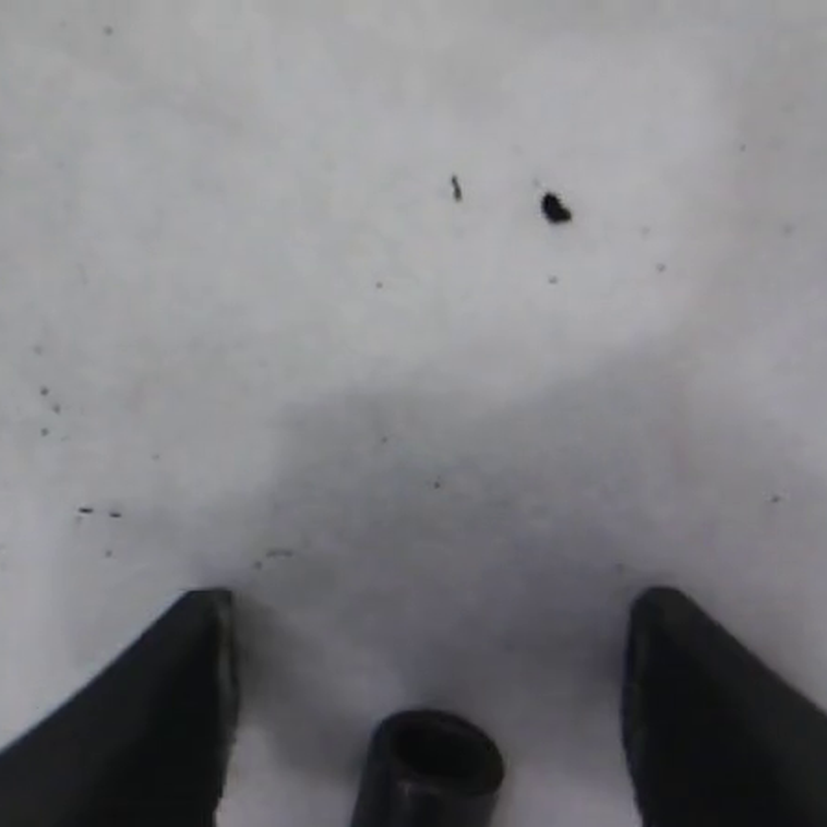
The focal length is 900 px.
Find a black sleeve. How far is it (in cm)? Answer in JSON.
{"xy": [427, 796], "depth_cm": 10.7}
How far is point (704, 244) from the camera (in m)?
0.115
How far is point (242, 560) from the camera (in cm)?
12.1
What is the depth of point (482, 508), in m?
0.120
